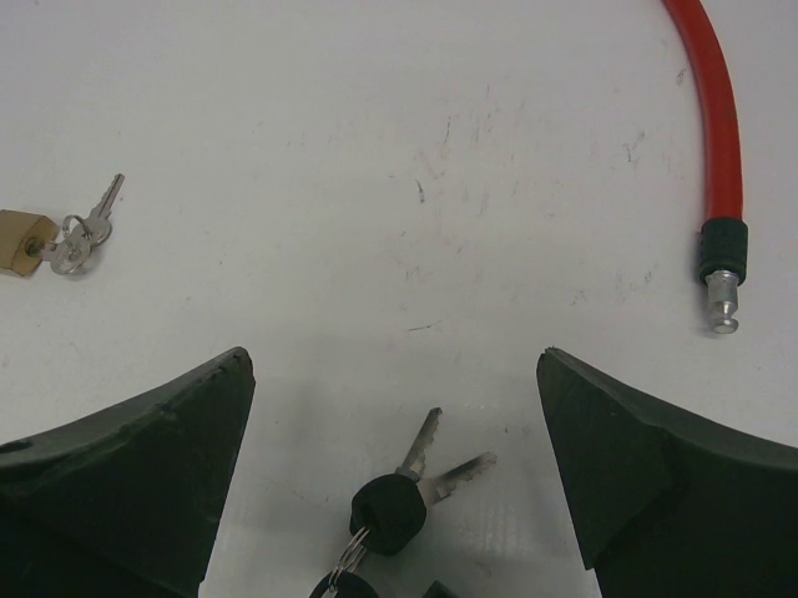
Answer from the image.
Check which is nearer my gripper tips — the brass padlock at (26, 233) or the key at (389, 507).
the key

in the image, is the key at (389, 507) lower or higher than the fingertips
lower

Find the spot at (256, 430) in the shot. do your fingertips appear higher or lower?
higher

